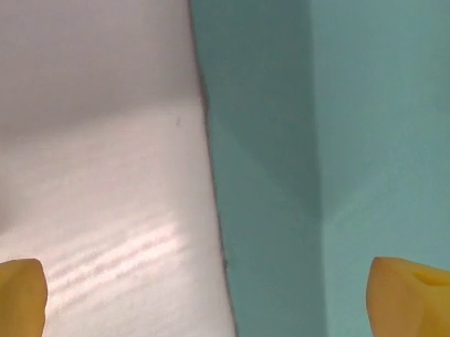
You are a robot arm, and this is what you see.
Tell me how to nudge the arm so it's aiming right at the paper box at pixel (359, 133).
Right 3.9 cm and up 2.4 cm
What is the forward (approach-axis) distance from the jaw tips to the paper box at pixel (359, 133)?
2.5 cm
